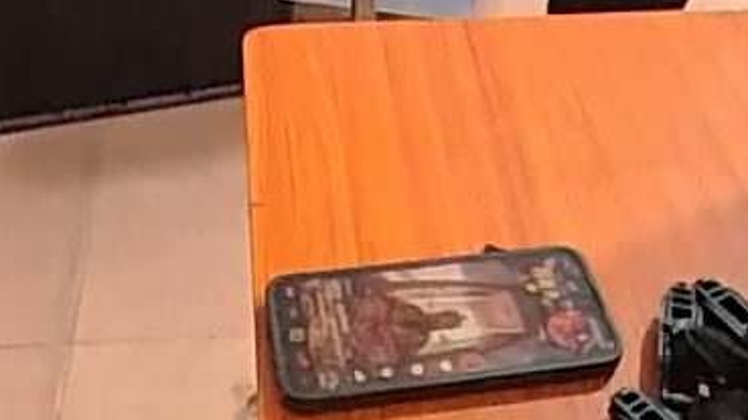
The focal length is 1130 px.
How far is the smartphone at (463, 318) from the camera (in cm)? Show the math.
Opposite edges: (266, 350), (606, 307)
Actual size across the view ≈ 16.2 cm
Size in the image = sqrt((606 - 266)^2 + (350 - 307)^2) = 343 px
Distance = focal length * actual size / size in the image = 1130 * 16.2 / 343 = 53.4 cm
